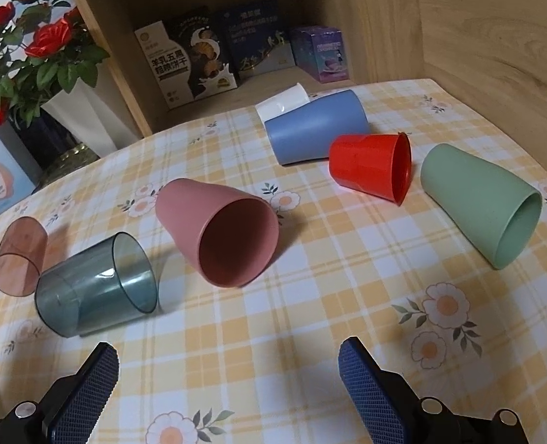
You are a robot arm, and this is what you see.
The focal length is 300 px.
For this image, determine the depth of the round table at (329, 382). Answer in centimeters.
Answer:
Looking through the camera, the round table at (329, 382) is about 16.8 centimeters away.
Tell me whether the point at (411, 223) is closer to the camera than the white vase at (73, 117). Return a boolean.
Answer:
true
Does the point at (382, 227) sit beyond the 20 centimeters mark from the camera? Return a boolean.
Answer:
true
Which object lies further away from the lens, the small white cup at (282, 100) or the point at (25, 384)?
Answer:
As for the small white cup at (282, 100) and the point at (25, 384), the farther away is the small white cup at (282, 100).
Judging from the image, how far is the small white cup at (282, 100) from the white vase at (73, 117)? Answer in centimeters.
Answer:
The distance separating the small white cup at (282, 100) and the white vase at (73, 117) is roughly 37.7 centimeters.
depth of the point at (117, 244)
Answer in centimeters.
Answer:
In camera coordinates, the point at (117, 244) has a depth of 21.0 centimeters.
